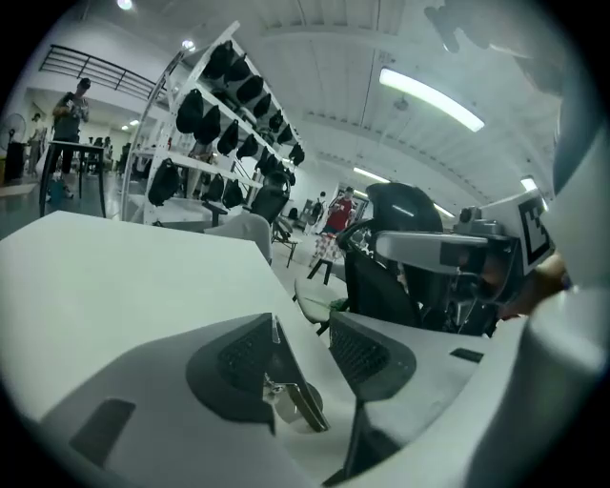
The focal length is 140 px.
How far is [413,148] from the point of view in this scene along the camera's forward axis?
2235mm

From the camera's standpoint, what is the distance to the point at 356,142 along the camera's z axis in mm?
2978

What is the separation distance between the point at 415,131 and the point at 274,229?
2.979 metres

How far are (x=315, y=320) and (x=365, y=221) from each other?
58.9 cm

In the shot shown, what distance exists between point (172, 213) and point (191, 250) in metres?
0.756

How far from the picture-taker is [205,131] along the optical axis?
24.62 inches

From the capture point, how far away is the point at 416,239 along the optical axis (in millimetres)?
99

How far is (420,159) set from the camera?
7.453ft

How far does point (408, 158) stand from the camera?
8.496ft

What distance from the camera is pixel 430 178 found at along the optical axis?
2.867 meters

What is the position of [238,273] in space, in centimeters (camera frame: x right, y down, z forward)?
(-15.9, 7.0, 32.9)

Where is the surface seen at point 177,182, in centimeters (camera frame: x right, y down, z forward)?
(-71.5, -34.9, 62.3)

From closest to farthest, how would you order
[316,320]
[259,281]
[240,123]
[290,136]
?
[259,281] → [316,320] → [240,123] → [290,136]

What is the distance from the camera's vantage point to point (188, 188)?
2.155 m

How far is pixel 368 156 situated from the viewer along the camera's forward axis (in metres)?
3.443

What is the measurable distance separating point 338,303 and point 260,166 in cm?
141.4

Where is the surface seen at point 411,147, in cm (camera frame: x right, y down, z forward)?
(219.7, -199.9, 223.3)

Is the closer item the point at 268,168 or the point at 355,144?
the point at 268,168

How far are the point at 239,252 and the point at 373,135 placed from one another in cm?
339.7

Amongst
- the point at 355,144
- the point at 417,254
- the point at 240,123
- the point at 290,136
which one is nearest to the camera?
the point at 417,254

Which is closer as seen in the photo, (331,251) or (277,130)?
(277,130)

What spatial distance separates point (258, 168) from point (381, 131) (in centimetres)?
263.4

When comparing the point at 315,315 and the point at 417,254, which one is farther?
the point at 315,315
